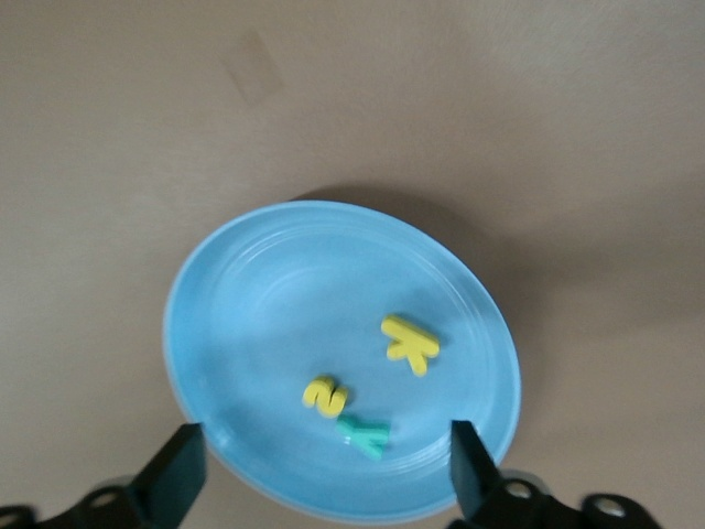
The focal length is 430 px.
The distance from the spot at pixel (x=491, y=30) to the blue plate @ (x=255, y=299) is 178 mm.
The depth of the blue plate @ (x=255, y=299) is 244 mm.
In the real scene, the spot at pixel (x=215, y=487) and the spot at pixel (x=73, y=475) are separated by 136 mm, point to point.
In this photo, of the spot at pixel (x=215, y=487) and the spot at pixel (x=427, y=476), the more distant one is the spot at pixel (x=215, y=487).
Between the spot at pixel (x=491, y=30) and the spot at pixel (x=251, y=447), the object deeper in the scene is the spot at pixel (x=251, y=447).
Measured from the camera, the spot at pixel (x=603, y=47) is 173 mm away.
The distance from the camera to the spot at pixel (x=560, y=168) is 192 mm.
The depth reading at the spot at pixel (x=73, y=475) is 353 mm.
